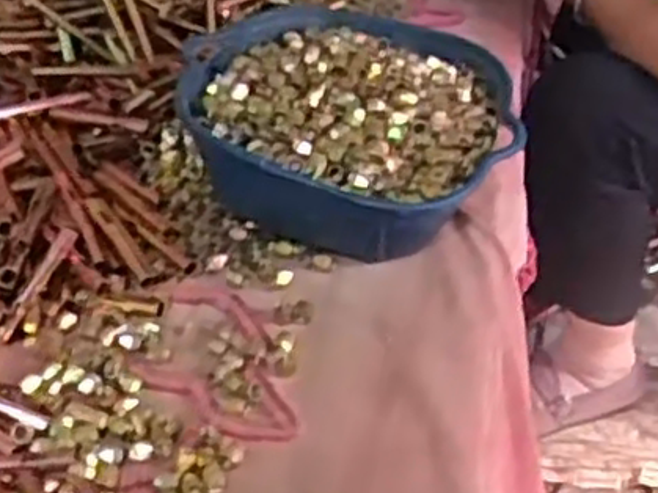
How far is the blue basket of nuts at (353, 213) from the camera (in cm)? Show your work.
Endpoints: (186, 128), (524, 128)
Real size ≈ 24.2 cm
Apparent size = 524 - 186 = 338 px
Focal length ≈ 1010 px
Depth = focal length * real size / apparent size = 1010 * 24.2 / 338 = 72.3 cm
